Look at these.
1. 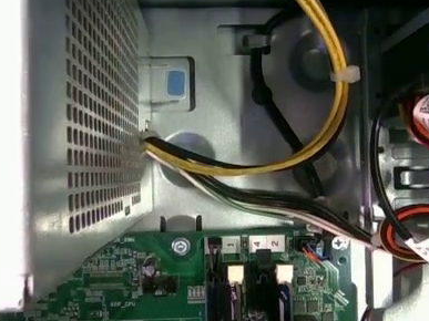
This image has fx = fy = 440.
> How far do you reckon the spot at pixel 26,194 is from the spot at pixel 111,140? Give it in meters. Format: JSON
{"value_m": 0.060}
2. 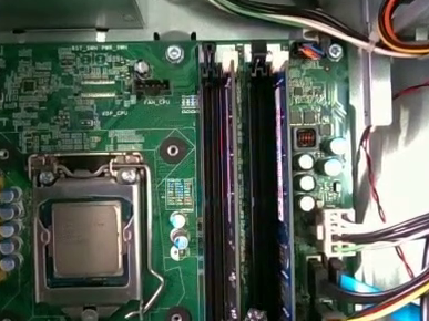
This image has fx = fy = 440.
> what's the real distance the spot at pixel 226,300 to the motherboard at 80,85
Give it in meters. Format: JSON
{"value_m": 0.116}
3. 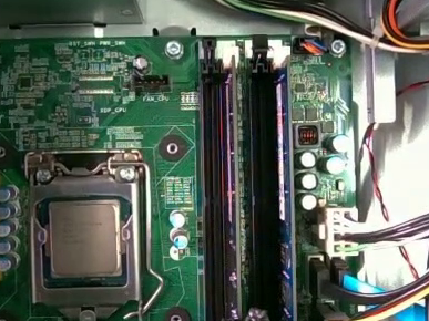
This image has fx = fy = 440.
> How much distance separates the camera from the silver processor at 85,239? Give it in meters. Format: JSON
{"value_m": 0.185}
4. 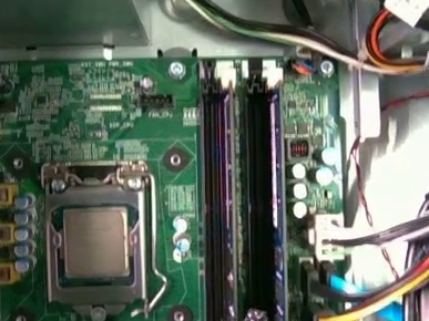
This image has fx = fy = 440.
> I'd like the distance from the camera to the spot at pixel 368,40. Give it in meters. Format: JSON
{"value_m": 0.192}
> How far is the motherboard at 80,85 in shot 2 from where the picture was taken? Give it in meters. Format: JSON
{"value_m": 0.197}
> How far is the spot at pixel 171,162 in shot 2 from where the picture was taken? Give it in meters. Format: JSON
{"value_m": 0.197}
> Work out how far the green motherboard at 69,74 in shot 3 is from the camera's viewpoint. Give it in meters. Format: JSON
{"value_m": 0.193}
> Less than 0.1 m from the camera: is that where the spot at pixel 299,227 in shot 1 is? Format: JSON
{"value": false}
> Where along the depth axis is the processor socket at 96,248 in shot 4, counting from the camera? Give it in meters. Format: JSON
{"value_m": 0.203}
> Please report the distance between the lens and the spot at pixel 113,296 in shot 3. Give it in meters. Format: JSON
{"value_m": 0.185}
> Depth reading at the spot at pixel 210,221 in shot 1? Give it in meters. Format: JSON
{"value_m": 0.212}
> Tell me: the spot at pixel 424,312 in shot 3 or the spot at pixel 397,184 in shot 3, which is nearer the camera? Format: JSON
{"value": "spot at pixel 424,312 in shot 3"}
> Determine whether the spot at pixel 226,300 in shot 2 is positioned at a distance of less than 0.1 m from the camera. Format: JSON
{"value": false}
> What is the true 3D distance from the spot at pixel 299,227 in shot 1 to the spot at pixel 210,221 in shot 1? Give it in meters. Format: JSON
{"value_m": 0.042}
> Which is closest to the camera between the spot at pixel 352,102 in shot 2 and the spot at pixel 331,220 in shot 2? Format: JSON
{"value": "spot at pixel 331,220 in shot 2"}
